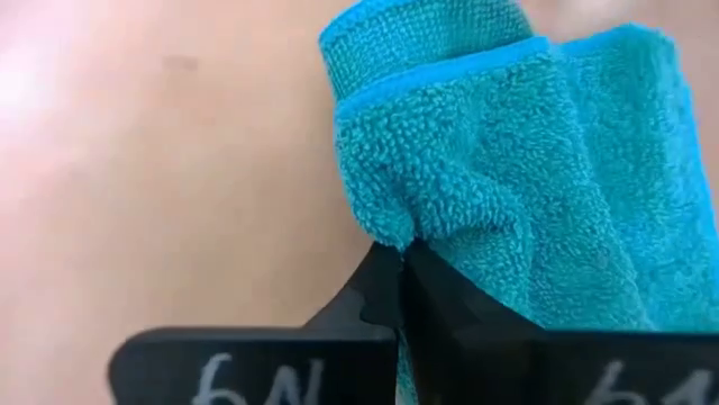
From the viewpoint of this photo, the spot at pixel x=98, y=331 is 11 centimetres away.
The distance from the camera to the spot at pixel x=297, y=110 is 12 centimetres.
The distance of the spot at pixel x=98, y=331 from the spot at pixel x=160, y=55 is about 9 centimetres.
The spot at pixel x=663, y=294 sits 12 centimetres from the camera.
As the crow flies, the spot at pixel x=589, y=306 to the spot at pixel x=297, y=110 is 11 centimetres.
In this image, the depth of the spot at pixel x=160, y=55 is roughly 12 centimetres.
